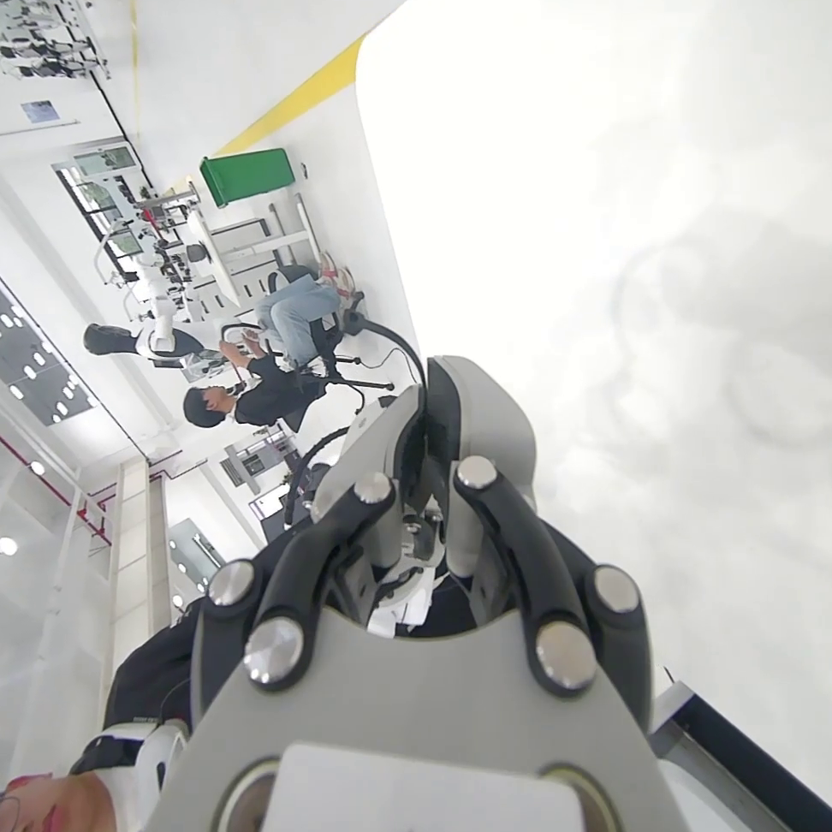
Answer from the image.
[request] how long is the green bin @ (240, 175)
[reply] Around 0.46 m long.
